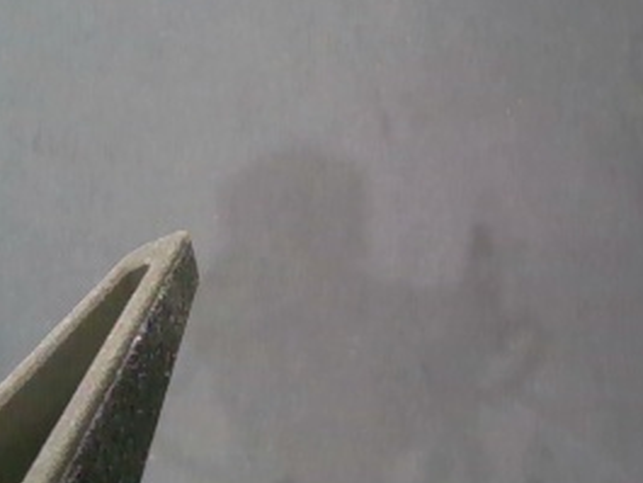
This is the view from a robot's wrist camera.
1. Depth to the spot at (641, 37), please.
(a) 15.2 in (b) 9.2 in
a
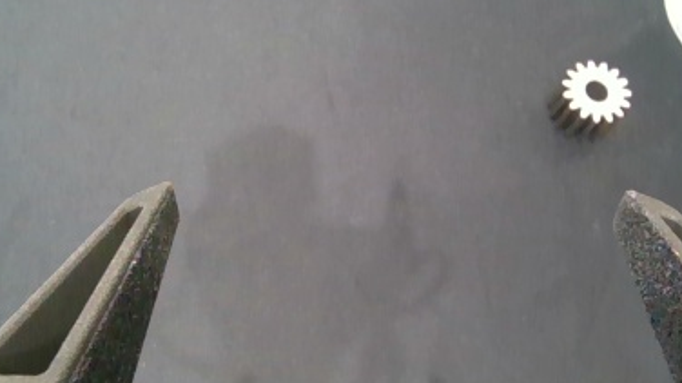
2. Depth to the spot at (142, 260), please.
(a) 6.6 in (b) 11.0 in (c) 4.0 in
c
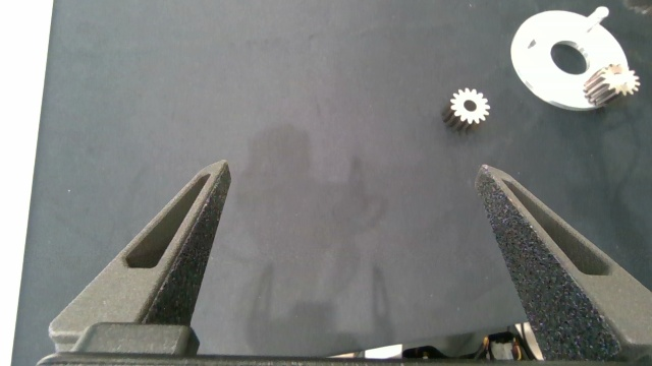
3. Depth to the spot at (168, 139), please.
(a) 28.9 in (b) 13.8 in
b
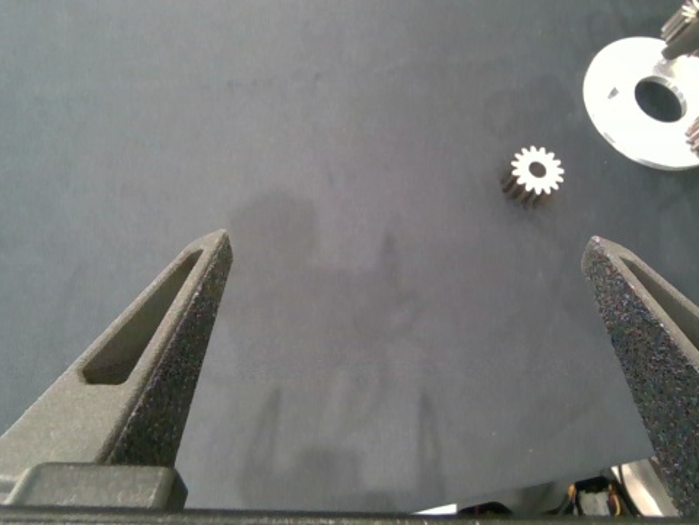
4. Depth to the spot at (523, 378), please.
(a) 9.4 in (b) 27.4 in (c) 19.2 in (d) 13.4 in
d
